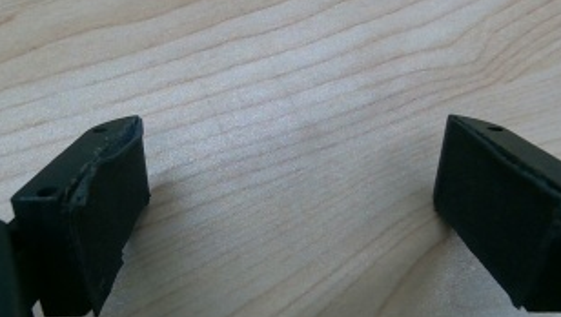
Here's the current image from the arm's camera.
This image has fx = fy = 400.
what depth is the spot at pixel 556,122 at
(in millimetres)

~118 mm

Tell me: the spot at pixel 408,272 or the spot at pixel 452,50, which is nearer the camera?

The spot at pixel 408,272

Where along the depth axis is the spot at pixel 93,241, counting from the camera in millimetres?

~68 mm

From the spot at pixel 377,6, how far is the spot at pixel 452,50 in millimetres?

~28 mm

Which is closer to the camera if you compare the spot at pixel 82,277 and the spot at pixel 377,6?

The spot at pixel 82,277

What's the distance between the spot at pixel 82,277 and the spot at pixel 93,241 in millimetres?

~6 mm

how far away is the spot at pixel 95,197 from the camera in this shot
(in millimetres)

~68 mm

